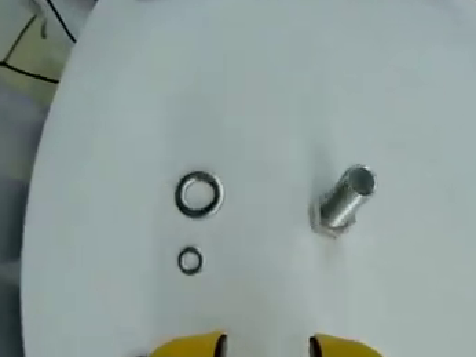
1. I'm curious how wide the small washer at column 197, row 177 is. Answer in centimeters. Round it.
About 3 centimeters
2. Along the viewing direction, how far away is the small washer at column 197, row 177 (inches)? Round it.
About 8 inches
